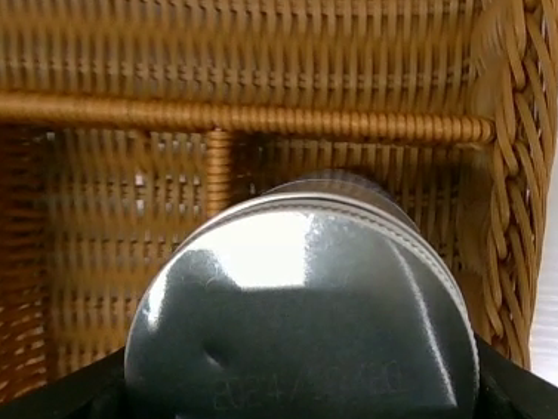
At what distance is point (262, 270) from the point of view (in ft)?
0.291

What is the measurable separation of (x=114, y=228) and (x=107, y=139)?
3.6 centimetres

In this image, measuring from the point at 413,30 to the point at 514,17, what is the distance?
0.059 m

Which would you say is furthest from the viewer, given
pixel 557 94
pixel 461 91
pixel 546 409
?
pixel 461 91

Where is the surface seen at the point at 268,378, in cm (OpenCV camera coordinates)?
(-0.2, 2.6, 9.0)

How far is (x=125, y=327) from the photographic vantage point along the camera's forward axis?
25.0cm

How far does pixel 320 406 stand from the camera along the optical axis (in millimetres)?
89

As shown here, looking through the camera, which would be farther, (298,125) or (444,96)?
(444,96)

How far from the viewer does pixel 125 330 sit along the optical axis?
25.0cm

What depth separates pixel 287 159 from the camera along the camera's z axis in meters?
0.235

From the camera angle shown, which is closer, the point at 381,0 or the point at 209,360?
the point at 209,360

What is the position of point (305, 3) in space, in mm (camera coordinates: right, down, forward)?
(11, -79, 230)

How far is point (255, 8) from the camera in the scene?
0.231 meters

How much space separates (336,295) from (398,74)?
0.160 meters

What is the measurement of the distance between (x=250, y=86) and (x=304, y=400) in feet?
0.544

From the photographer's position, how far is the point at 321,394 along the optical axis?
0.293 ft

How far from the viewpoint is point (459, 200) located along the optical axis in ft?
0.738

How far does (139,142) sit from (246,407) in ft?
0.554

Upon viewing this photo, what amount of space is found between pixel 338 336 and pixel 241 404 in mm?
19

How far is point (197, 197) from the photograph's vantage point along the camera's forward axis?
244 mm

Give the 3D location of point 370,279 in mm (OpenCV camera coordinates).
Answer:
(14, 11, 86)

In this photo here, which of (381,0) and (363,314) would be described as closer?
(363,314)

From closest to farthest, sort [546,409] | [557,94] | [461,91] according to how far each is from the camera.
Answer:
[546,409] → [557,94] → [461,91]
